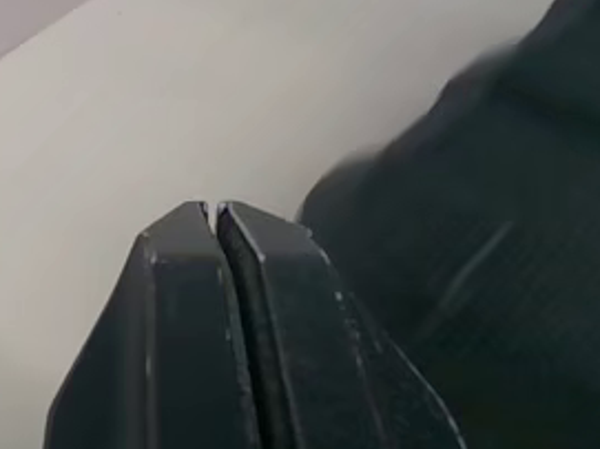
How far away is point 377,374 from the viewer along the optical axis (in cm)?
6.9

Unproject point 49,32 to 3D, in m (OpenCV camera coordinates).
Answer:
(-0.066, -0.051, 0.222)

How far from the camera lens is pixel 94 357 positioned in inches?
2.63

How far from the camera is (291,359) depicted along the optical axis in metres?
0.067

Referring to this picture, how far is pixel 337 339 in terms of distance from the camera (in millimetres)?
70

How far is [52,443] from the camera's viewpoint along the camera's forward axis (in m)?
0.061

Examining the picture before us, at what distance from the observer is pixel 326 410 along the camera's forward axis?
65 millimetres

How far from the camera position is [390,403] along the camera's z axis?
67mm

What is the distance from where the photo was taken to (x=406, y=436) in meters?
0.066

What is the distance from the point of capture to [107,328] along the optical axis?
0.226 feet
